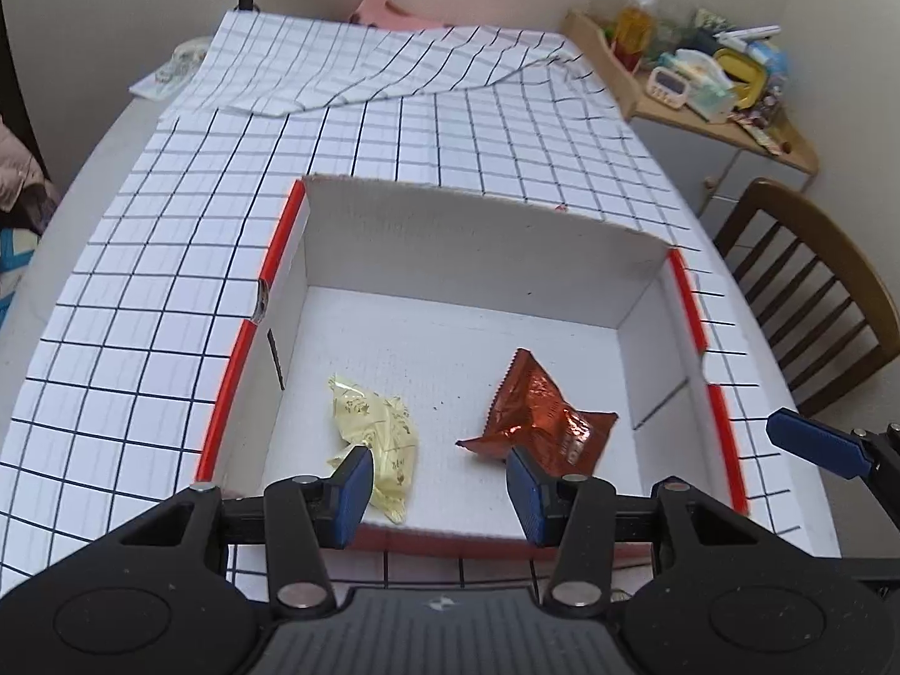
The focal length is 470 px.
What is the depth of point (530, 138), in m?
0.570
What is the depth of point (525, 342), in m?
0.374
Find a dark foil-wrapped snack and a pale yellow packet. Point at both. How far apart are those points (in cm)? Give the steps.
Dark foil-wrapped snack: at (530, 412), depth ~ 28.3 cm
Pale yellow packet: at (374, 420), depth ~ 26.6 cm
Difference across the image ~ 9.3 cm
Depth difference = 28.3 - 26.6 = 1.7 cm
Distance = sqrt(difference across the image**2 + depth difference**2) = sqrt(9.3**2 + 1.7**2) = 9.5 cm
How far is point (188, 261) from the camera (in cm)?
36.4
